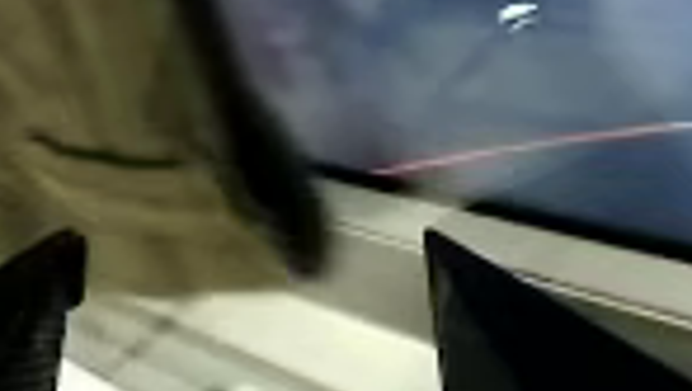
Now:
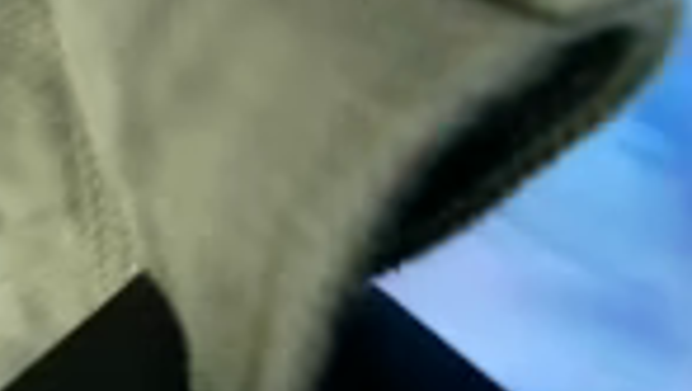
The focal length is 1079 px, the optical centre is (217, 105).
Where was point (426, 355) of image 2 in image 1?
on the gripper
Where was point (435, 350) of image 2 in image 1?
on the gripper
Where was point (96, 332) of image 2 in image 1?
on the gripper
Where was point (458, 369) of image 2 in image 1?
on the gripper
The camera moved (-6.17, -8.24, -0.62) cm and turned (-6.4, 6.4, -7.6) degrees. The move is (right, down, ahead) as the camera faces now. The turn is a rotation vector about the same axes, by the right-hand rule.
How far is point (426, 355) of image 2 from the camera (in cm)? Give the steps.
Match in image 1: it moves with the camera, so can't triangulate
Estimated depth ≈ 15.1 cm
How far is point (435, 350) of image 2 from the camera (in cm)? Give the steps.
Match in image 1: it moves with the camera, so can't triangulate
Estimated depth ≈ 15.4 cm
